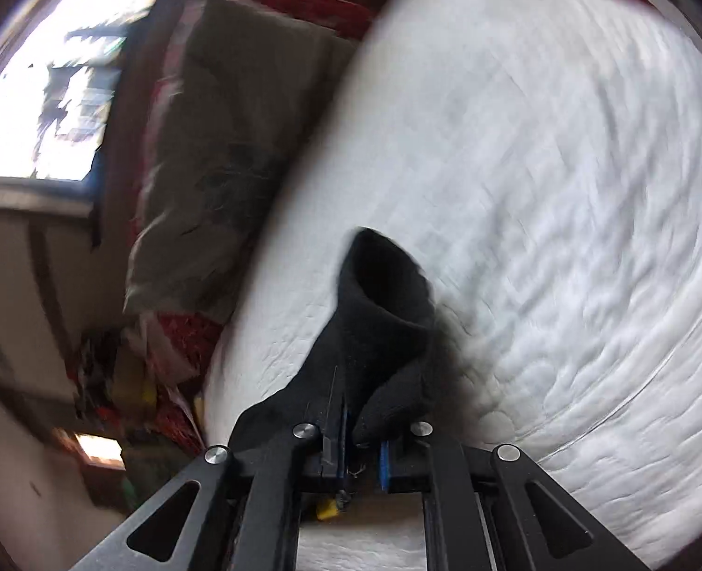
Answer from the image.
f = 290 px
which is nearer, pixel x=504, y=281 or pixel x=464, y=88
pixel x=504, y=281
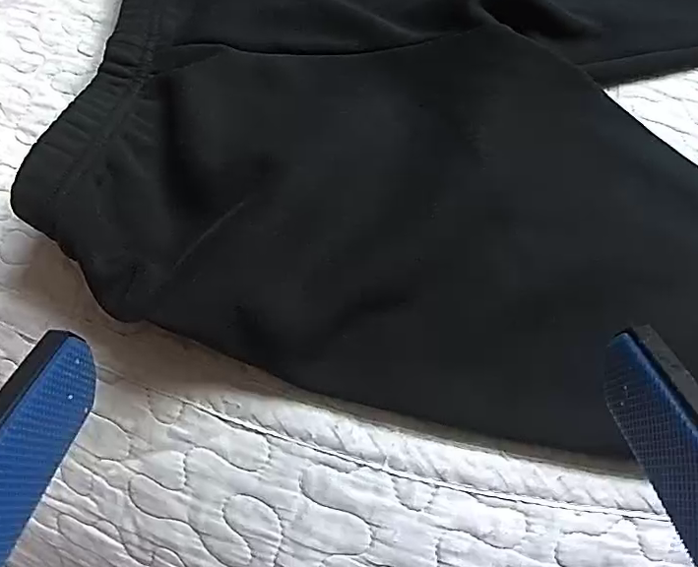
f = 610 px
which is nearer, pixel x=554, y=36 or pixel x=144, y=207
pixel x=144, y=207
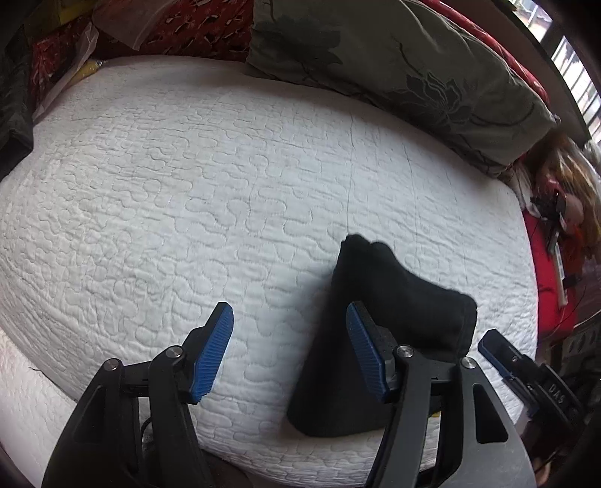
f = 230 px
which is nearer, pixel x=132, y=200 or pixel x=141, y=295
pixel x=141, y=295
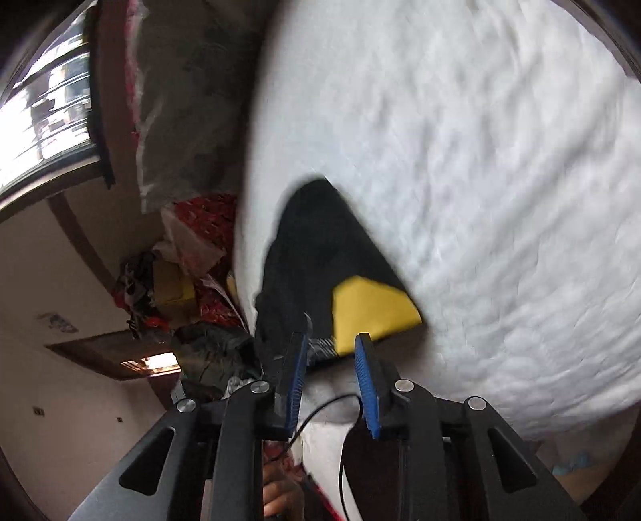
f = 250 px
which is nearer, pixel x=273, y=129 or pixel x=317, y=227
pixel x=317, y=227
